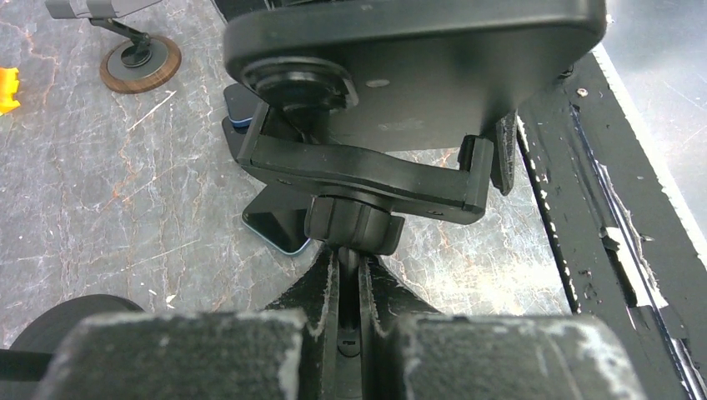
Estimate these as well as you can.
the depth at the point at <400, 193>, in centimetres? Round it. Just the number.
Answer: 10
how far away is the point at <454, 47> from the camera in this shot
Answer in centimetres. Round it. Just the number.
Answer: 7
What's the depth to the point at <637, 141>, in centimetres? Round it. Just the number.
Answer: 36
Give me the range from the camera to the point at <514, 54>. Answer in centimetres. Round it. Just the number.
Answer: 7
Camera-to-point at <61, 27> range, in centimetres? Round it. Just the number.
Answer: 47
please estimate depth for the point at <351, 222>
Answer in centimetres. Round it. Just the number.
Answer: 11
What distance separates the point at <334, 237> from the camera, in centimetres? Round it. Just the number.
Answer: 11
